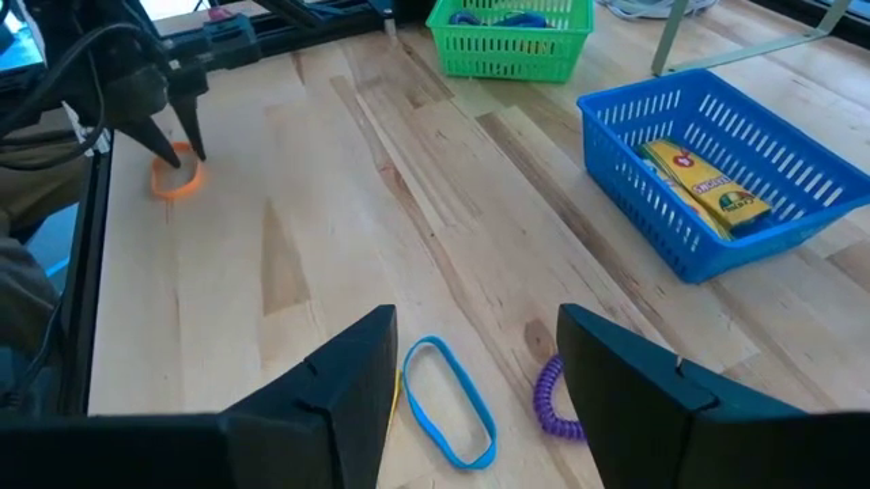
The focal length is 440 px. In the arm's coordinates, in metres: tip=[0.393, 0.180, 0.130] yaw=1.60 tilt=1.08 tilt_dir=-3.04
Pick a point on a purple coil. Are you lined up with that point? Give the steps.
Purple coil: at (566, 428)
Where the gripper would land, going straight down: (500, 467)
Error right in the picture ~ 0.033 m
Error up in the picture ~ 0.016 m
Picture right, in the arm's axes = (cos(yaw), sin(yaw)) = (cos(1.60), sin(1.60)) = (-0.029, 1.000)
Picture up, in the arm's axes = (-sin(yaw), cos(yaw)) = (-1.000, -0.029)
Move = error right * picture right + error up * picture up = 0.033 * (-0.029, 1.000) + 0.016 * (-1.000, -0.029) = (-0.017, 0.033) m
New position = tip + move = (0.393, 0.180) + (-0.017, 0.033) = (0.376, 0.213) m
Length of the move = sqrt((-0.017)**2 + 0.033**2) = 0.037 m
Lined up (within 0.02 m)? 0.037 >= 0.02, so no
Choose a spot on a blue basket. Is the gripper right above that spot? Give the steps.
Blue basket: at (684, 107)
Where the gripper would land, going straight down: (500, 467)
Error right in the picture ~ 0.164 m
Error up in the picture ~ 0.252 m
Picture right, in the arm's axes = (cos(yaw), sin(yaw)) = (cos(1.60), sin(1.60)) = (-0.029, 1.000)
Picture up, in the arm's axes = (-sin(yaw), cos(yaw)) = (-1.000, -0.029)
Move = error right * picture right + error up * picture up = 0.164 * (-0.029, 1.000) + 0.252 * (-1.000, -0.029) = (-0.257, 0.157) m
New position = tip + move = (0.393, 0.180) + (-0.257, 0.157) = (0.136, 0.337) m
Length of the move = sqrt((-0.257)**2 + 0.157**2) = 0.301 m
Lined up (within 0.02 m)? 0.301 >= 0.02, so no
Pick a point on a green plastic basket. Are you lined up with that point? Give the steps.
Green plastic basket: at (518, 53)
Where the gripper would land, going straight down: (500, 467)
Error right in the picture ~ 0.044 m
Error up in the picture ~ 0.353 m
Picture right, in the arm's axes = (cos(yaw), sin(yaw)) = (cos(1.60), sin(1.60)) = (-0.029, 1.000)
Picture up, in the arm's axes = (-sin(yaw), cos(yaw)) = (-1.000, -0.029)
Move = error right * picture right + error up * picture up = 0.044 * (-0.029, 1.000) + 0.353 * (-1.000, -0.029) = (-0.354, 0.034) m
New position = tip + move = (0.393, 0.180) + (-0.354, 0.034) = (0.039, 0.214) m
Length of the move = sqrt((-0.354)**2 + 0.034**2) = 0.356 m
Lined up (within 0.02 m)? 0.356 >= 0.02, so no
